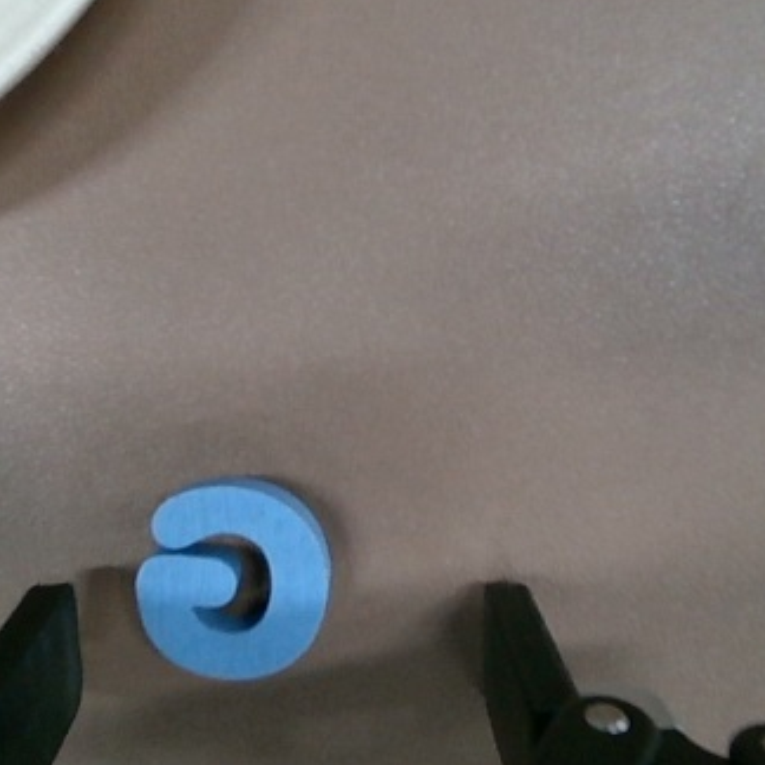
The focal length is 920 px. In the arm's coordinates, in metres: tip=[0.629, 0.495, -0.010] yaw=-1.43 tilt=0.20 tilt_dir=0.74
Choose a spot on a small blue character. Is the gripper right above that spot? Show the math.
Small blue character: at (187, 586)
Spot straight below the gripper: (278, 617)
Error right in the image ≈ -0.011 m
Error up in the image ≈ 0.010 m
Image right, in the arm's axes = (cos(yaw), sin(yaw)) = (cos(-1.43), sin(-1.43)) = (0.140, -0.990)
Image up, in the arm's axes = (-sin(yaw), cos(yaw)) = (0.990, 0.140)
Move = error right × image right + error up × image up = -0.011 × (0.140, -0.990) + 0.010 × (0.990, 0.140) = (0.008, 0.012) m
New position = tip + move = (0.629, 0.495) + (0.008, 0.012) = (0.637, 0.507) m
Distance to move = √(0.008² + 0.012²) = 0.014 m
Lined up (within 0.02 m)? 0.014 < 0.02, so yes
